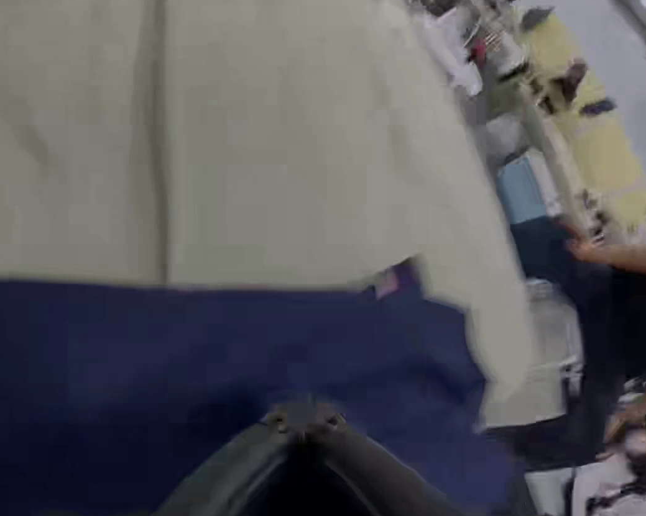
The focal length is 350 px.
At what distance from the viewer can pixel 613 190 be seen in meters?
3.377

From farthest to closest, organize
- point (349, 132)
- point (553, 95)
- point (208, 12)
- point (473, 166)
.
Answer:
point (553, 95) → point (473, 166) → point (349, 132) → point (208, 12)

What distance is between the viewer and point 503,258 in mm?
556

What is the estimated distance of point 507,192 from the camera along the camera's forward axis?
2.248 metres

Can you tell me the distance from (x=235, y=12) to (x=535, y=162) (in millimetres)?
2563

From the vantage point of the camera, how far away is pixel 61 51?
14.9 centimetres

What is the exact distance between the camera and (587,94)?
3716 millimetres

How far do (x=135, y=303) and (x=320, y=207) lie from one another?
0.156 metres

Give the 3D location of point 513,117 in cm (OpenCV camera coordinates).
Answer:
(165.4, -118.9, 260.6)

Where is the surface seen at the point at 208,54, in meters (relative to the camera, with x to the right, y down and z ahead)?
(-0.086, -0.154, 0.229)

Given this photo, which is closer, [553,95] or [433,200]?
[433,200]

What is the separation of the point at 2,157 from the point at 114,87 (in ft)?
0.265

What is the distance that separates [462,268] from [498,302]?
124 mm

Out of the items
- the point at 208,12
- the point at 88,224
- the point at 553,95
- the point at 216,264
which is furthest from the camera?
the point at 553,95

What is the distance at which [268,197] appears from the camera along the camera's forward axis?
9.20 inches

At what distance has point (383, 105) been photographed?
0.400 meters

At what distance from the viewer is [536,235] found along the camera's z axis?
938mm

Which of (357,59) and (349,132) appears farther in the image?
(357,59)

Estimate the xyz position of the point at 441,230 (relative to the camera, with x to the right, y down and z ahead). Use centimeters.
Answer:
(14.1, -3.2, 40.2)

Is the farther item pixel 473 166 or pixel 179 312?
pixel 473 166

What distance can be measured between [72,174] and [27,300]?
0.067 m

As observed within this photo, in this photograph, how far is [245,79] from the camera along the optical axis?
0.249 m

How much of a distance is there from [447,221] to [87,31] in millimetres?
416
